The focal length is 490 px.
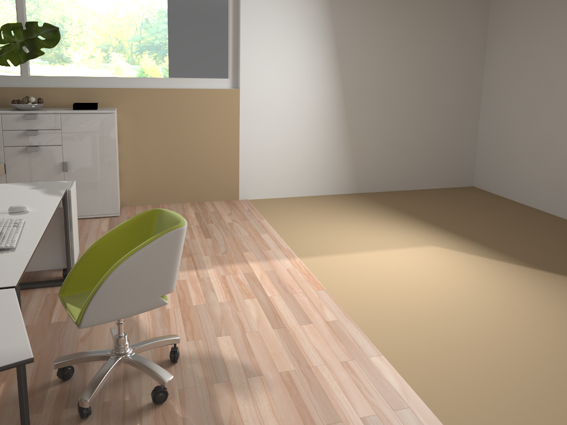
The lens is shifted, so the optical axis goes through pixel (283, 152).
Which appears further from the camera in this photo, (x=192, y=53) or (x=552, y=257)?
(x=192, y=53)

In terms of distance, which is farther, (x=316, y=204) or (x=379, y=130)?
(x=379, y=130)

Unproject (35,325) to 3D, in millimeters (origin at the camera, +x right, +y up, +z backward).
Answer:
(-1488, -1037, -2921)

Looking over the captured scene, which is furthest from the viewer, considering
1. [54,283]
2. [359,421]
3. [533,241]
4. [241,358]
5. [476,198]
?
[476,198]

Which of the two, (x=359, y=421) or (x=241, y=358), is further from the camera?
(x=241, y=358)

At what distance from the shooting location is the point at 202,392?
7.71ft

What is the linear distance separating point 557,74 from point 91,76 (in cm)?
505

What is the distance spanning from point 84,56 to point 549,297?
4753 millimetres

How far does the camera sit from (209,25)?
543 cm

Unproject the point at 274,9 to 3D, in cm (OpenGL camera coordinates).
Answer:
(-10, 161, -551)

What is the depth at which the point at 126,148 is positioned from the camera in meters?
5.29

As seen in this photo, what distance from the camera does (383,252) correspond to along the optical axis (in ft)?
13.8

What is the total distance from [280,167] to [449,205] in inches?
80.9

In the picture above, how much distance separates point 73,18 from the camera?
5.02m

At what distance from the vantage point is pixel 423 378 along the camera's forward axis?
250 centimetres

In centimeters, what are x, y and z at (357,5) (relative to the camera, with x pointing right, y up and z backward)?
(88, 175, -579)

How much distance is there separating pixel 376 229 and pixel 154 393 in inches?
118

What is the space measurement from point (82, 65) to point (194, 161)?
1.55m

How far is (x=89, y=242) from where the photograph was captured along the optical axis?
14.1ft

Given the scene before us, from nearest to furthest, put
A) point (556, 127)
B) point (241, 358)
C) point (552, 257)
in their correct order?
point (241, 358) → point (552, 257) → point (556, 127)

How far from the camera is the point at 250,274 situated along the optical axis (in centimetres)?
371

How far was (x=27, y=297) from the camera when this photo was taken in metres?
3.26

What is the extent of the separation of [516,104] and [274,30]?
307cm
